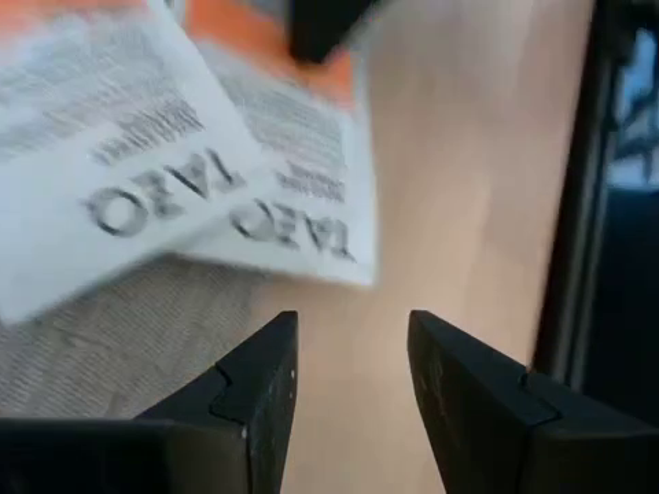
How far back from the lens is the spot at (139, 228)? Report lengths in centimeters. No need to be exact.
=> I'd say 12 centimeters.
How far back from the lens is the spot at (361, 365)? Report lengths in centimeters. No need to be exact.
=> I'd say 16 centimeters.
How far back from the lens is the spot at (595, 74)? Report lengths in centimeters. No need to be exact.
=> I'd say 26 centimeters.
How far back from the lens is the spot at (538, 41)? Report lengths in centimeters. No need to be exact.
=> I'd say 25 centimeters.
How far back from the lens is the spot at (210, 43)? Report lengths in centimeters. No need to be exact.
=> I'd say 14 centimeters.
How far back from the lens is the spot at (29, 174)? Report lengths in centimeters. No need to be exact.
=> I'd say 10 centimeters.
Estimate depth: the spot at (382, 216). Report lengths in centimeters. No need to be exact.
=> About 17 centimeters.
